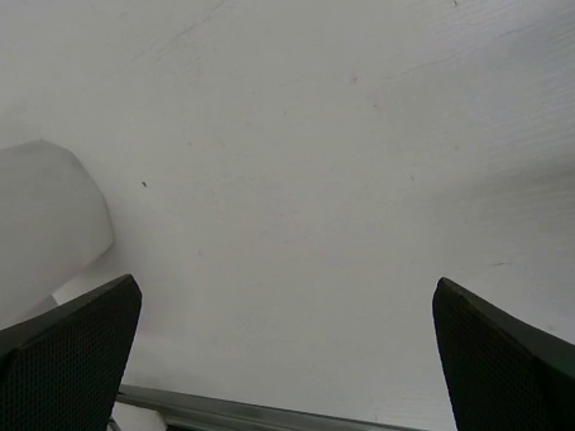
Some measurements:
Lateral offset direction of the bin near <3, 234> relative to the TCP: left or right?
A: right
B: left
B
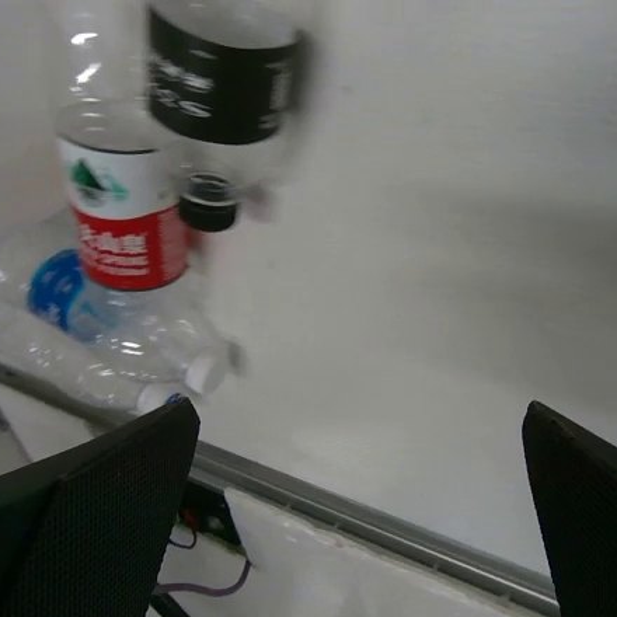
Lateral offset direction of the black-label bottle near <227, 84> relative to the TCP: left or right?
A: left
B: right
A
